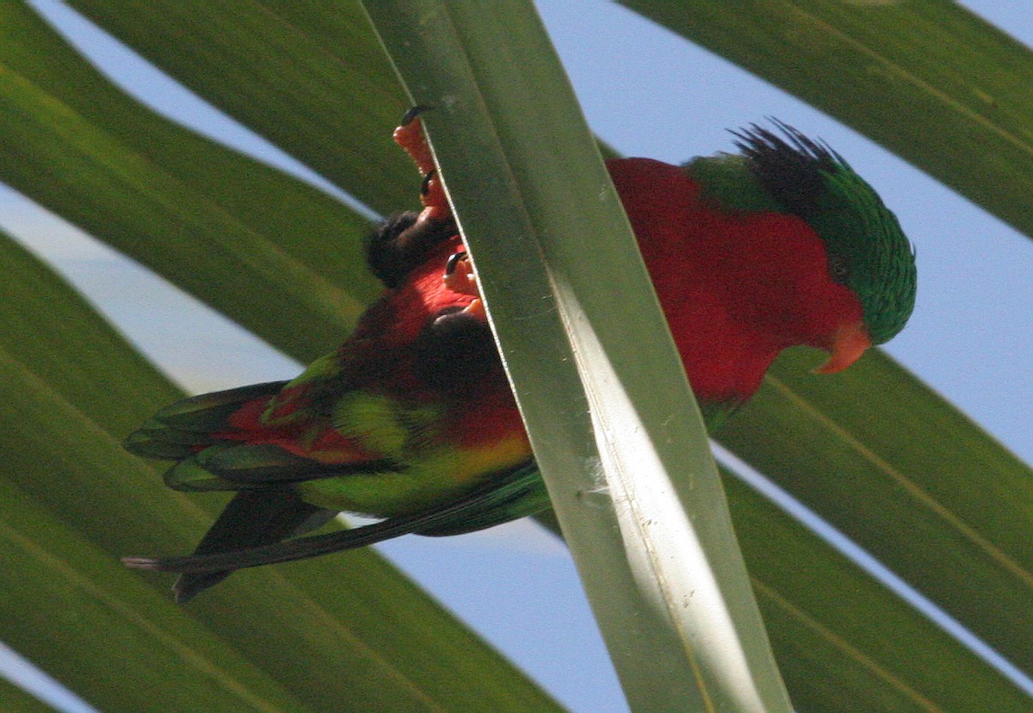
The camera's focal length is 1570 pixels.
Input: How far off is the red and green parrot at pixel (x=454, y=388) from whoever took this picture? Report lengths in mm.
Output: roughly 331mm
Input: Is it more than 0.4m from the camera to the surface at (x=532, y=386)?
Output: no
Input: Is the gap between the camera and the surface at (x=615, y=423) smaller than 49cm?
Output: yes
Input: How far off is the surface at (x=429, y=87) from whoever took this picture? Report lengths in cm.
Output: roughly 21.1cm
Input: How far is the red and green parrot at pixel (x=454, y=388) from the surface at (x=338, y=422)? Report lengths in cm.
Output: roughly 2.7cm
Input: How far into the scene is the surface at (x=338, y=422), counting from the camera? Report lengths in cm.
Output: roughly 33.8cm
